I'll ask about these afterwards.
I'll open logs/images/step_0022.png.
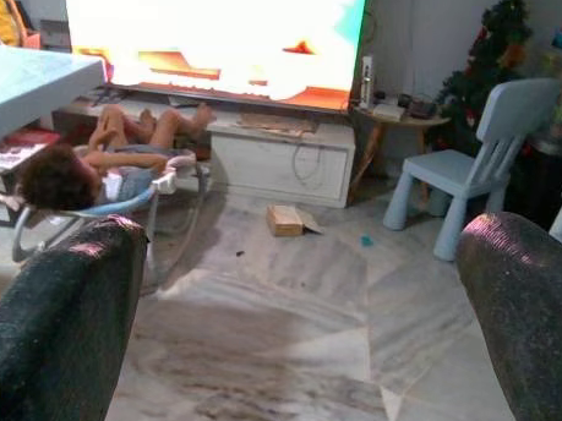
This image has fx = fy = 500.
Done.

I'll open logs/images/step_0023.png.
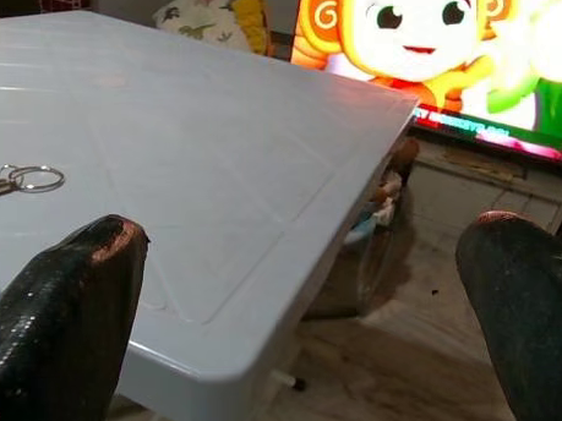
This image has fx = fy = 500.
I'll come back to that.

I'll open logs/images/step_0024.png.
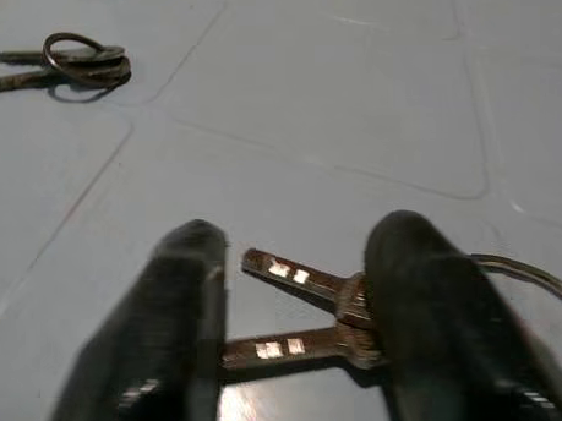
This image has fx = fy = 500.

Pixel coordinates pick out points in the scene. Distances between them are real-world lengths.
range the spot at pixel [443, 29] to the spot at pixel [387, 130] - 9.6 cm
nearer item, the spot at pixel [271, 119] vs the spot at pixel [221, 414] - The spot at pixel [221, 414]
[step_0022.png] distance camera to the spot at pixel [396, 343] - 131.5 cm
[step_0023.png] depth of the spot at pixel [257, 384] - 28.1 cm
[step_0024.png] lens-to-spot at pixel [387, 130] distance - 16.4 cm
